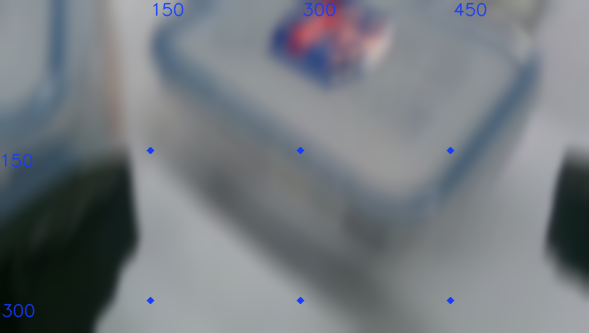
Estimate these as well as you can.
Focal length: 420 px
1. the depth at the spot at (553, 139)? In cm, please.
18.1cm.
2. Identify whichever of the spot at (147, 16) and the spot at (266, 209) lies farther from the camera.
The spot at (147, 16).
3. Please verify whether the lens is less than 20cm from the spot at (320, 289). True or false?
True.
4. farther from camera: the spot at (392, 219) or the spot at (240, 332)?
The spot at (240, 332).
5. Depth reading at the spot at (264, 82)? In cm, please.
14.0cm.
